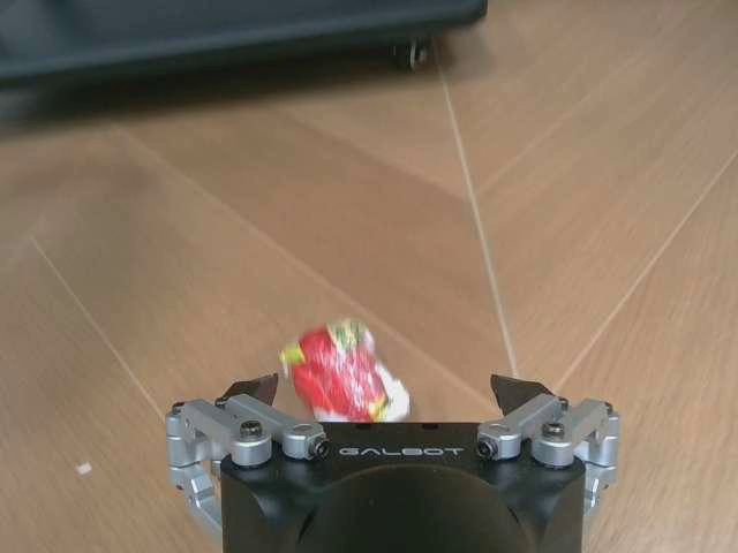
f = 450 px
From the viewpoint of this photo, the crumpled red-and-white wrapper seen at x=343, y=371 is 0.248 m away.
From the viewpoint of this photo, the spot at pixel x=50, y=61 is 0.461 m away.
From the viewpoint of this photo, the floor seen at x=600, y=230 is 0.337 m away.
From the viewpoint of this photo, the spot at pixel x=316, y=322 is 0.314 m away.
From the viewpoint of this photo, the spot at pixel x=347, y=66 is 0.543 m away.
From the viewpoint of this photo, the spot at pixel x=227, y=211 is 0.399 m away.
